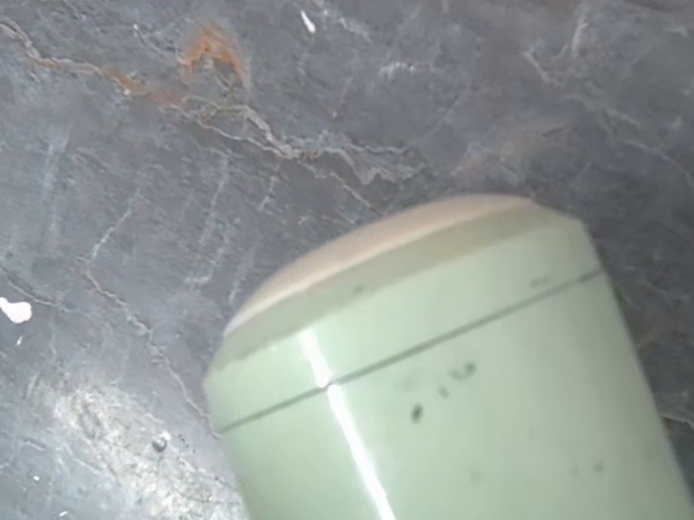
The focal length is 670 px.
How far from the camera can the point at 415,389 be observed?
0.066 meters

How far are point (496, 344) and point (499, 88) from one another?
0.104 meters

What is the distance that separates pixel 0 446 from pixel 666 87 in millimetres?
186

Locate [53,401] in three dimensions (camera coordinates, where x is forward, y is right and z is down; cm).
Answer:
(17.5, -7.8, 3.5)

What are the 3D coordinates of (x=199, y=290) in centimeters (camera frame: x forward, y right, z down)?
(16.9, -3.8, 0.8)

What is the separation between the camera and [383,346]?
67 millimetres

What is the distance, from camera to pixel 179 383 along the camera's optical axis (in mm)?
168

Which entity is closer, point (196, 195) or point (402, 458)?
point (402, 458)

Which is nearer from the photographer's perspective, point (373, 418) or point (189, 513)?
point (373, 418)

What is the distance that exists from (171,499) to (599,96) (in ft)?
0.451

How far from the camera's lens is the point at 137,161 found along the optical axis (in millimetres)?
175

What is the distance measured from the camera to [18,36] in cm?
18.6

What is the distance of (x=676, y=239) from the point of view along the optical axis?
0.482ft

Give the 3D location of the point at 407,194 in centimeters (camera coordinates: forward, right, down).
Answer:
(16.0, 1.4, -1.4)

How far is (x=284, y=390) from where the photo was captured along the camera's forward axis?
0.234ft

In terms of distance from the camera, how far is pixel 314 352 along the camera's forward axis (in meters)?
0.070

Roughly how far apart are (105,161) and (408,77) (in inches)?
3.20

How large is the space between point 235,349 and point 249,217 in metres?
0.092

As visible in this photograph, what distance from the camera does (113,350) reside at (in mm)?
173

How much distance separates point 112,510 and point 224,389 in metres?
0.112

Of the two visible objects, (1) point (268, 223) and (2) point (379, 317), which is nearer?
(2) point (379, 317)
